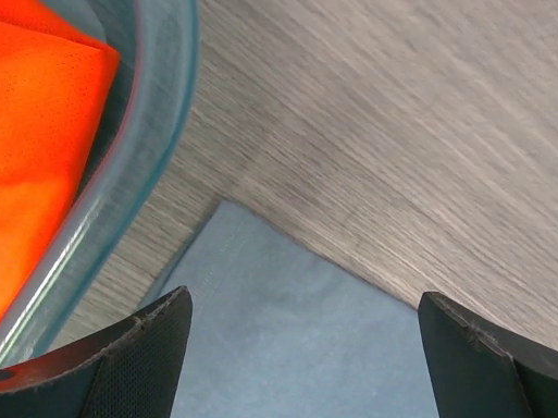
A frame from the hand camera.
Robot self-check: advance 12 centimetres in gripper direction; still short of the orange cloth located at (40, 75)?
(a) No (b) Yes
(a) No
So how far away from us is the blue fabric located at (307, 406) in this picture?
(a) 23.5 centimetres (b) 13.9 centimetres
(a) 23.5 centimetres
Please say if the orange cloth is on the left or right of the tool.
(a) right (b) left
(b) left
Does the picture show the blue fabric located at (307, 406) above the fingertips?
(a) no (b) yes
(a) no
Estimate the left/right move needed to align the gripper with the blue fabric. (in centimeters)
0.3 centimetres left
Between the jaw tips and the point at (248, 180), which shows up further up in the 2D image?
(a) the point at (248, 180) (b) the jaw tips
(a) the point at (248, 180)
